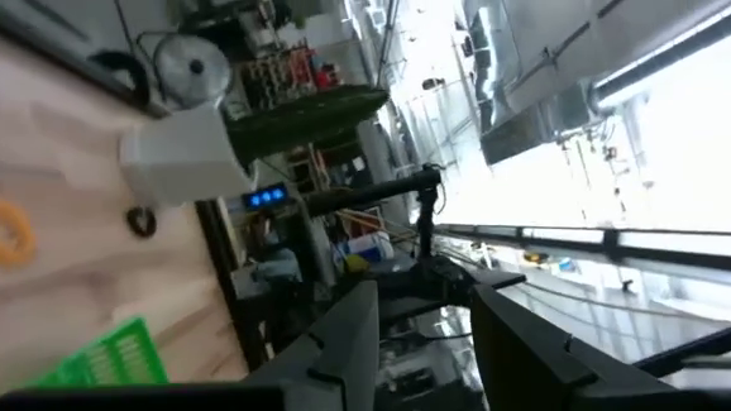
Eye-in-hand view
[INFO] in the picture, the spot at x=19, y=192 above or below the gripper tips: above
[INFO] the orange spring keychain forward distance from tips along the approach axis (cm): 20
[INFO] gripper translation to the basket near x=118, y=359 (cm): left 26, down 18, forward 21
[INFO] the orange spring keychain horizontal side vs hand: left
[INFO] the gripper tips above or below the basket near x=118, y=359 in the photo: above
